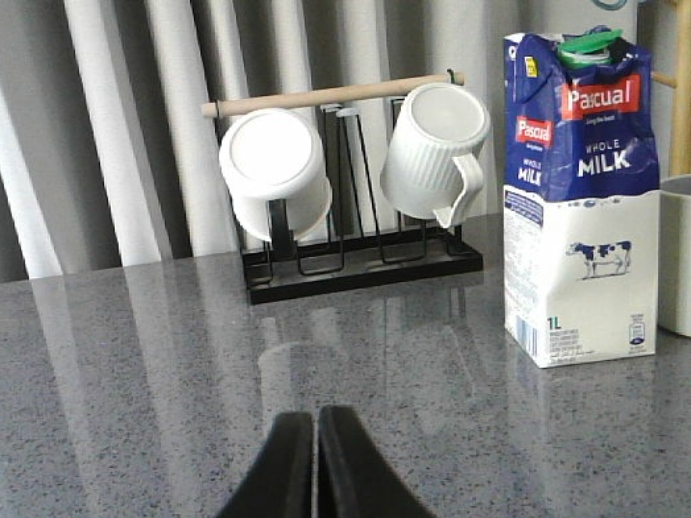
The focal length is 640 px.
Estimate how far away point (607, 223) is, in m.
0.376
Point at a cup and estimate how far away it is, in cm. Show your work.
Position in the image: (430, 178)
Edge pixels: (417, 218), (461, 87)
Apparent size = sqrt((461 - 417)**2 + (218 - 87)**2) = 138 px
Physical size ~ 11.9 cm
Distance from the camera = focal length * physical size / apparent size = 640 * 11.9 / 138 = 55.2 cm
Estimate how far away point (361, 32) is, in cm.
69.6
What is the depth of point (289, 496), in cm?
8.2
